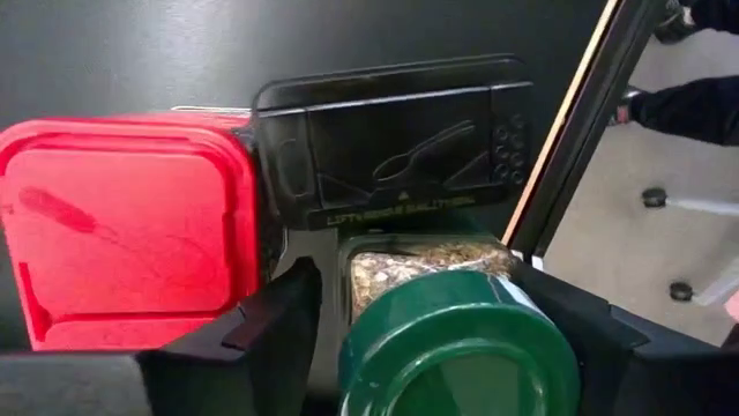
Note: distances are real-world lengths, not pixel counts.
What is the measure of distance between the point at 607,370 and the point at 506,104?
5.2 cm

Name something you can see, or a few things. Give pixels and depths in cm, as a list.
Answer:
- red packet (121,225): 7.1 cm
- dark box (397,138): 7.5 cm
- upright green-lidded jar (463,346): 6.4 cm

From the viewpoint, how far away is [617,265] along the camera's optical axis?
1.187 m

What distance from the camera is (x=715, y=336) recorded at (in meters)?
1.340

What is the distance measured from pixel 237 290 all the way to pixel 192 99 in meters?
0.098

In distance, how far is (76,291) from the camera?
0.242 ft

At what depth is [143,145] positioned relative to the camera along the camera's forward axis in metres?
0.069

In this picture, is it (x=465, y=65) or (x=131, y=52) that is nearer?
(x=465, y=65)

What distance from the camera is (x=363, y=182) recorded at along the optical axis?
0.077m

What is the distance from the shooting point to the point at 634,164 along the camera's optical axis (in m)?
1.092

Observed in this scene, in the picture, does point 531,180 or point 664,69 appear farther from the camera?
point 664,69

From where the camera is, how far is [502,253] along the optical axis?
90mm

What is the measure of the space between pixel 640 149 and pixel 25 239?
133.3 cm

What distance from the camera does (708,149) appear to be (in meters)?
1.108

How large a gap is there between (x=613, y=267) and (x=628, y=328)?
1.348 metres

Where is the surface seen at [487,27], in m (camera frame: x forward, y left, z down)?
(0.151, -0.047, -0.075)

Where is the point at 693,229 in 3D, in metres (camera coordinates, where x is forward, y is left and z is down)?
(1.181, -1.024, 0.056)

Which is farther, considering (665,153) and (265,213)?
(665,153)
